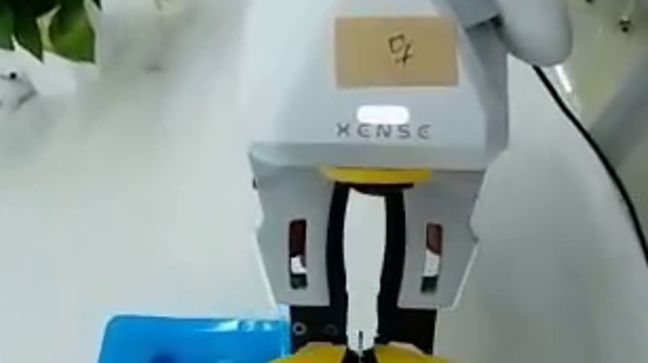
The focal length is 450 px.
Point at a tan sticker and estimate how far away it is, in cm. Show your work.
Position in the image: (380, 49)
Edge pixels: (336, 52), (456, 52)
Size in pixels = 456 − 336 = 120 px
Real size ≈ 2.5 cm
Depth = focal length × real size / size in pixels = 450 × 2.5 / 120 = 9.4 cm
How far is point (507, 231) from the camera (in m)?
0.318
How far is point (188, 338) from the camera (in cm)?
24.1
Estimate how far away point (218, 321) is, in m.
0.232
